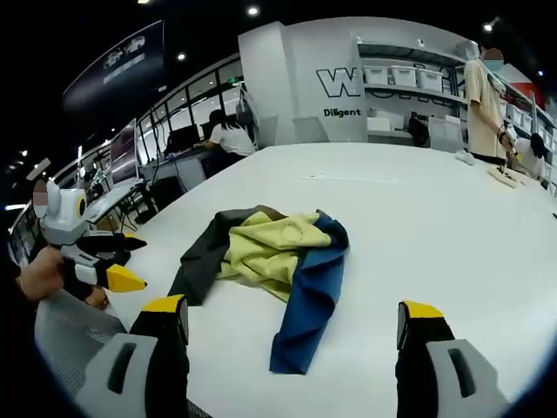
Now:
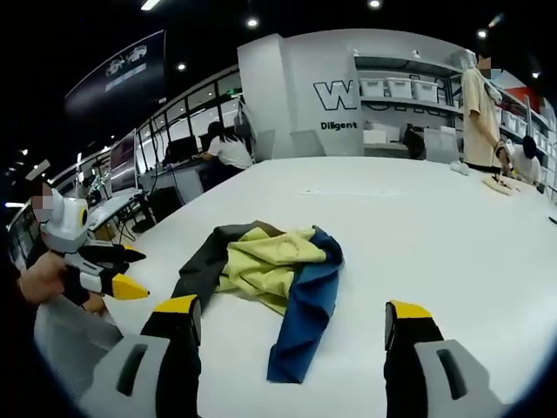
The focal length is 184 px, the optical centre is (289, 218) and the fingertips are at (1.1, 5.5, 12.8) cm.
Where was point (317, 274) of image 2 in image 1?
[322, 258]
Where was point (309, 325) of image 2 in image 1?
[313, 312]
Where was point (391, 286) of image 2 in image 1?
[396, 274]
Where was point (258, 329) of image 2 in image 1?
[260, 317]
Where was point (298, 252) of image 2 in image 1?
[302, 237]
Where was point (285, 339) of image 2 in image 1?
[288, 327]
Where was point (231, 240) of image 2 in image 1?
[233, 225]
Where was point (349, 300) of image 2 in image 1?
[355, 287]
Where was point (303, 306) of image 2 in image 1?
[307, 292]
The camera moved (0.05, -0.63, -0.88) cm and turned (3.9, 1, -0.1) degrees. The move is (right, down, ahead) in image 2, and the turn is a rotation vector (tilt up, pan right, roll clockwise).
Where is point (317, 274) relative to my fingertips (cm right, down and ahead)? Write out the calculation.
Same point in image 1: (322, 258)
Lens distortion: small
Corrected for the turn = (322, 258) rotated by (-3.9, -1, 0.1) degrees = (319, 271)
Disparity in y = 271 − 274 = -3 px, too small to triangulate
Depth ≈ 22.6 cm
Right of the camera ≈ 3.6 cm
Down from the camera ≈ 7.1 cm
From the fingertips = (right, down, depth) − fingertips = (3.6, 7.1, 22.6) − (1.1, 5.5, 12.8) = (2.5, 1.6, 9.8) cm
Between the fingers? no
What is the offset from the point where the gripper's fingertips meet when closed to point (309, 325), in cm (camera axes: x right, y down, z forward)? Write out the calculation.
Same point in image 1: (313, 312)
Lens distortion: too large to triangulate
Depth ≈ 16.7 cm
Right of the camera ≈ 2.1 cm
Down from the camera ≈ 11.1 cm
From the fingertips = (right, down, depth) − fingertips = (2.1, 11.1, 16.7) − (1.1, 5.5, 12.8) = (1.0, 5.6, 3.9) cm
Between the fingers? no
